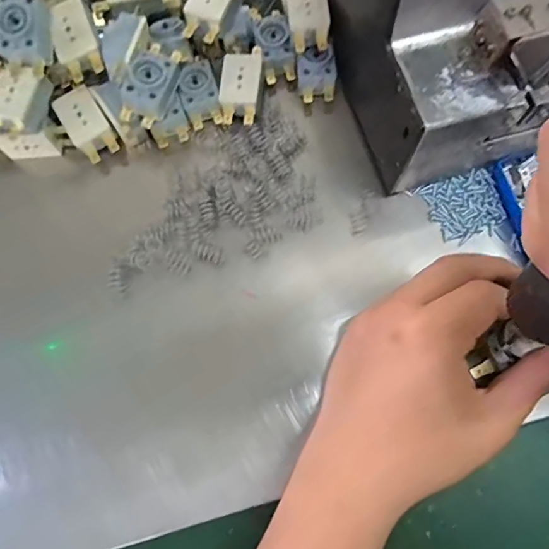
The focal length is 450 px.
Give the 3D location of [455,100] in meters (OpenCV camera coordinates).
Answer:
(0.093, -0.089, 0.230)

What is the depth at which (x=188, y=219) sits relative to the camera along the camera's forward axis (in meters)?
0.296

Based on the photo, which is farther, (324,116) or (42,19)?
(324,116)

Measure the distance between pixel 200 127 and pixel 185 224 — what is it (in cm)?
7.5

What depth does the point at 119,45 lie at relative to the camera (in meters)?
0.293

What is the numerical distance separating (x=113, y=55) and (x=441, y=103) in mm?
206

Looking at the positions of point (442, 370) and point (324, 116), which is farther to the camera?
point (324, 116)

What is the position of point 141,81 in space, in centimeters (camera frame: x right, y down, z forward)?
(-8.4, -12.2, 28.5)

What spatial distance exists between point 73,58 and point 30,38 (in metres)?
0.027

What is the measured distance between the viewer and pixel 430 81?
0.766ft

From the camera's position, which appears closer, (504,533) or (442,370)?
(442,370)

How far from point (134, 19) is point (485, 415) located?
12.33 inches

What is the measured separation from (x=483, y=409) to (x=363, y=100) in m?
0.219

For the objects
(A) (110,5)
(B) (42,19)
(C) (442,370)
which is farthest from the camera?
(A) (110,5)

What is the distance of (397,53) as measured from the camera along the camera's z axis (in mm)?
239

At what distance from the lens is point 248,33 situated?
324 millimetres

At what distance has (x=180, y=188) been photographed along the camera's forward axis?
0.304 meters

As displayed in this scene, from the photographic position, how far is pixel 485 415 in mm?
208

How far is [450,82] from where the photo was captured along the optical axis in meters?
0.233

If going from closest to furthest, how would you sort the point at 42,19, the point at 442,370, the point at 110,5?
the point at 442,370 → the point at 42,19 → the point at 110,5

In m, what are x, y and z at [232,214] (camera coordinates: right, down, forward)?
(-0.027, -0.039, 0.294)

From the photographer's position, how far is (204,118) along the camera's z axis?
0.320 m

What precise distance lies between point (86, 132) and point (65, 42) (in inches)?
2.20
